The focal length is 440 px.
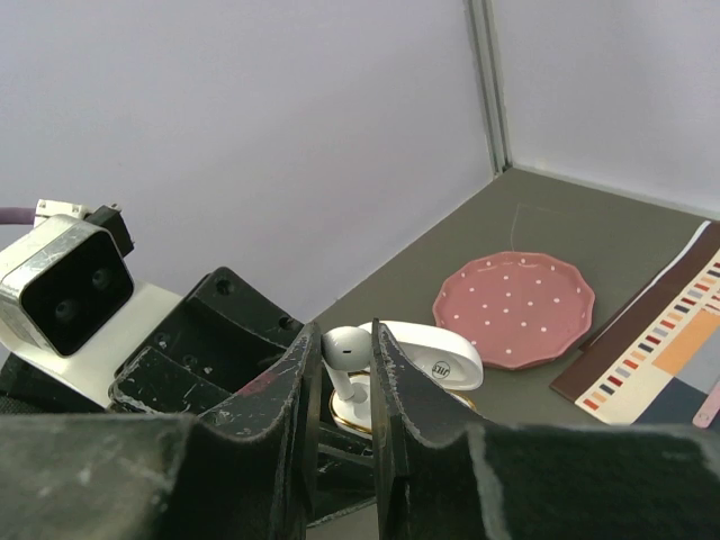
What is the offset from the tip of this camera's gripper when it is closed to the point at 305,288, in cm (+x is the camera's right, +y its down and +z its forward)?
(-8.7, 0.5, 58.7)

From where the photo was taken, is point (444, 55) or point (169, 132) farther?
point (444, 55)

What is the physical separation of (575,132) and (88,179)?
0.71m

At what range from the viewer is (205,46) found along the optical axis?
521 millimetres

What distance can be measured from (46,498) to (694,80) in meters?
0.71

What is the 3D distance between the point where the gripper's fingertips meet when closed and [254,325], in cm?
5.9

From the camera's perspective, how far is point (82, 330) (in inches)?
6.83

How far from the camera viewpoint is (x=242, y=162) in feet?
1.97

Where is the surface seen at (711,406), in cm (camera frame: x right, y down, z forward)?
(33.2, 12.5, 41.1)

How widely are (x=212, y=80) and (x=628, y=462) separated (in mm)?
601

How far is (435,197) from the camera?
0.82 meters

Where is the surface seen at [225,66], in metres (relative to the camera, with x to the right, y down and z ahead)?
(-0.166, -0.256, 0.541)

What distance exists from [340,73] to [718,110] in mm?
486

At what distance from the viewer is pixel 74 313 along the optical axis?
0.17 meters

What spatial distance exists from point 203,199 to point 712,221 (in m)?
0.67

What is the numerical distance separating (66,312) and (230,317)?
0.198 feet

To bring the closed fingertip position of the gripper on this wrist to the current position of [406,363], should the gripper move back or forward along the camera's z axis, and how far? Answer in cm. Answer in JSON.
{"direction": "back", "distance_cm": 4.3}

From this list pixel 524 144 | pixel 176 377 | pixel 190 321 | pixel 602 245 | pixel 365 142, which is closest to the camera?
pixel 176 377

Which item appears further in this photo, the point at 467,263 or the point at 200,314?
the point at 467,263

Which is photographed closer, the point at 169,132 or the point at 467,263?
the point at 169,132

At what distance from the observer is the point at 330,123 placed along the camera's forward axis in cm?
64.9

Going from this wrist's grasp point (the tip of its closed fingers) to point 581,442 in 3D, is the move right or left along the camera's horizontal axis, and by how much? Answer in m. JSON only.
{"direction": "right", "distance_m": 0.021}

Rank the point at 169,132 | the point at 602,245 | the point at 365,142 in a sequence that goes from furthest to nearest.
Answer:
the point at 365,142 > the point at 602,245 > the point at 169,132

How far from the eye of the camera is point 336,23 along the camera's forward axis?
0.60m

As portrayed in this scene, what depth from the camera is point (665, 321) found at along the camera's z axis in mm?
497

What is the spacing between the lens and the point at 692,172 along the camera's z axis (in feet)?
1.98

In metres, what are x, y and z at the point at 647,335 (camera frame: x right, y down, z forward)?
(0.323, 0.070, 0.491)
